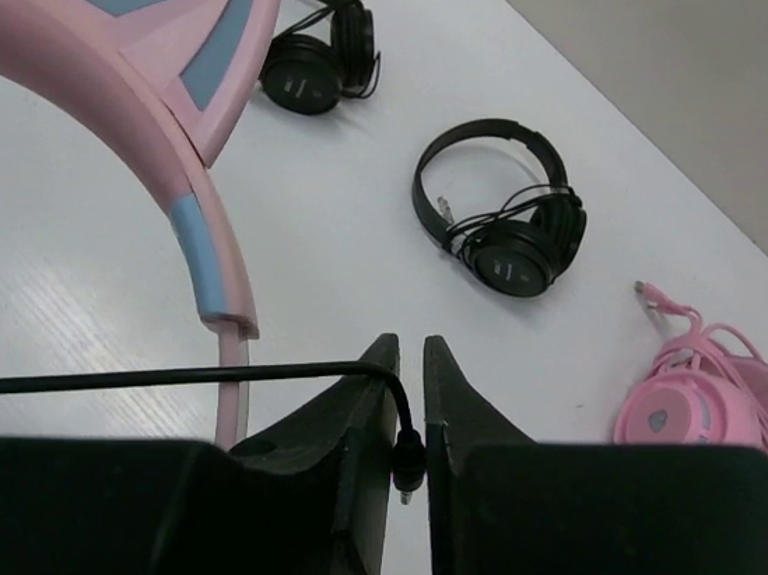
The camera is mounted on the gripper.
Operator: Left/right offset of the pink cat-ear headband at [76, 28] with respect to the end effector?
A) 58 millimetres to the left B) 58 millimetres to the right
Robot: A
Operator: Left/right offset of the pink cat ear with respect to the end effector?
A) 43 millimetres to the right B) 43 millimetres to the left
Robot: B
Operator: How much more forward travel do the fingers need to be level with the pink cat ear?
A) 14 millimetres B) 28 millimetres
Robot: B
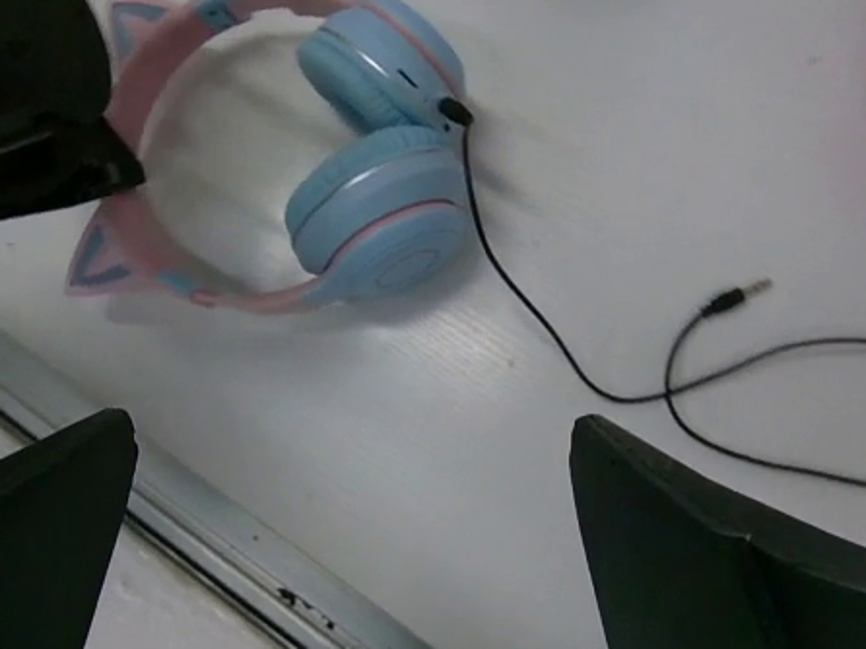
Operator: Left/right offset of the cat ear at [131, 16] with respect to the end effector?
A) 132 millimetres to the right B) 132 millimetres to the left
Robot: B
Operator: Left/right offset of the pink headband at [125, 228] with respect to the end effector?
A) 126 millimetres to the right B) 126 millimetres to the left
Robot: B
Operator: How much more forward travel do the fingers need to be level with the pink headband at [125, 228]?
A) 54 millimetres B) 107 millimetres C) 413 millimetres D) 210 millimetres
Robot: D
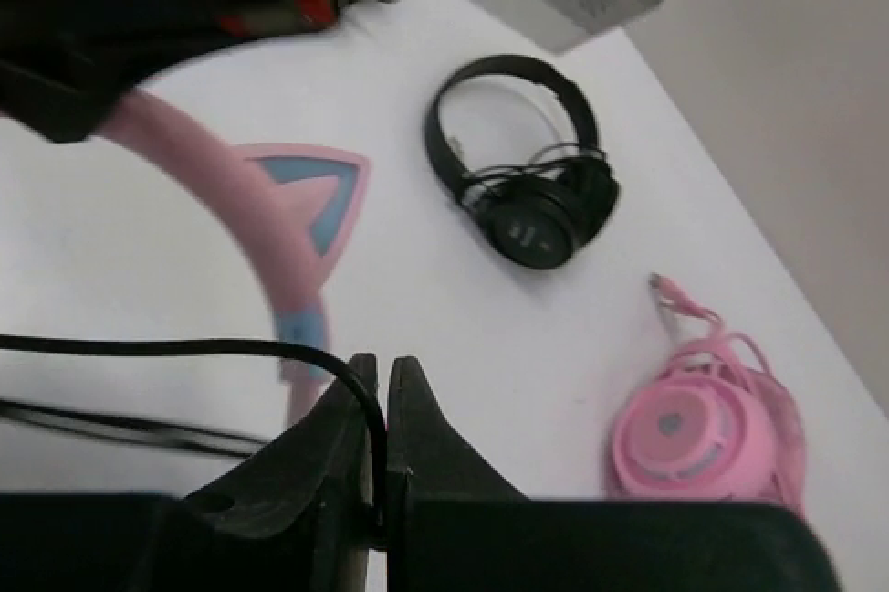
Operator: Left/right offset of the cat ear with respect to the end effector?
A) 25 millimetres to the left B) 25 millimetres to the right
Robot: A
Operator: Left/right offset of the pink cat-ear headband at [289, 201] with respect to the end effector?
A) 34 millimetres to the left B) 34 millimetres to the right
Robot: A
Operator: How much more forward travel do the fingers need to be level with the pink cat-ear headband at [289, 201]?
A) 154 millimetres B) 27 millimetres C) 49 millimetres D) 87 millimetres
Robot: D
